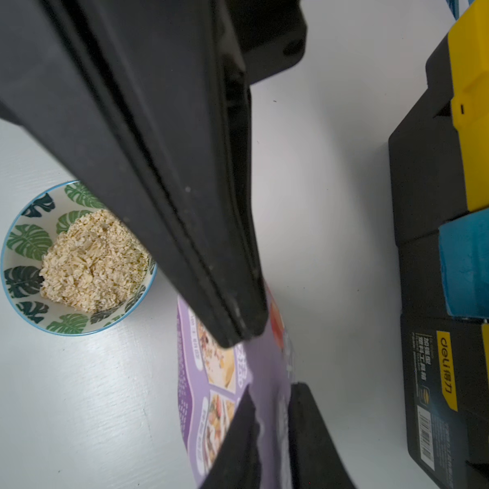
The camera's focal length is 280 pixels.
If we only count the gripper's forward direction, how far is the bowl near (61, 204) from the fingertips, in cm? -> Roughly 17.0 cm.
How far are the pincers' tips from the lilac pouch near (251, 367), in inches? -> Around 1.1 in, I'd say.
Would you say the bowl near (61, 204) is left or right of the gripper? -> Left.
